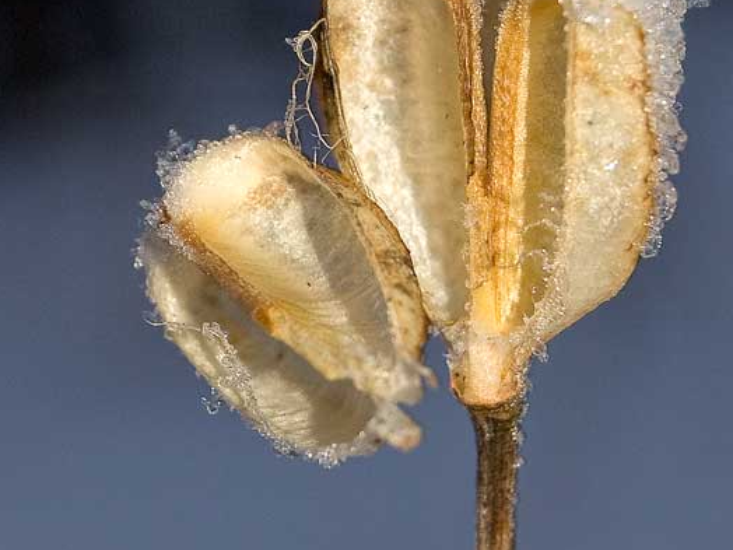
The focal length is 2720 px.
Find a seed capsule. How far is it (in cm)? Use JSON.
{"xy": [511, 108], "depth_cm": 13.6}
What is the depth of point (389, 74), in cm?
13.7
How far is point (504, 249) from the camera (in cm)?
13.7
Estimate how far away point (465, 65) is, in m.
0.14
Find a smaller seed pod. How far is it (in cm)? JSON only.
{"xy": [286, 297], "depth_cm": 13.7}
